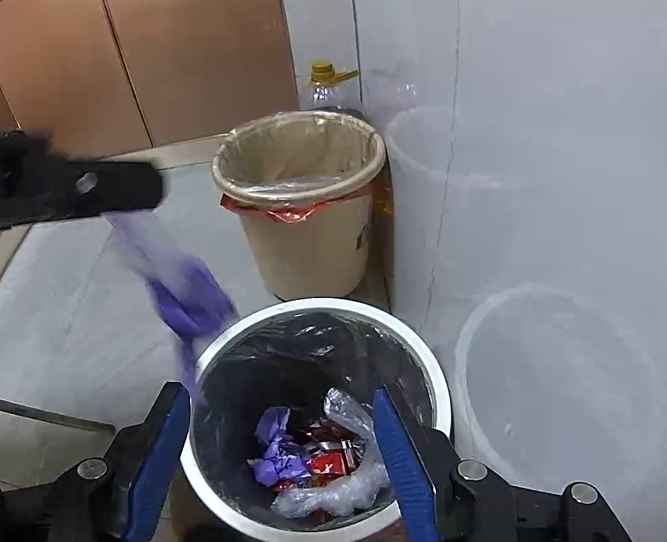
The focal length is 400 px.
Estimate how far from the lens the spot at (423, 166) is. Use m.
About 0.395m from the camera.

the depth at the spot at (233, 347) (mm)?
Roughly 395mm from the viewpoint.

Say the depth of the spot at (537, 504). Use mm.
About 69mm from the camera.

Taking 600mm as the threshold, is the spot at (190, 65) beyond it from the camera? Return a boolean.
true

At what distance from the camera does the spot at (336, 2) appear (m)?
Somewhere near 0.686m.

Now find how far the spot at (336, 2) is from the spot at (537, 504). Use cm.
roughly 85.7cm

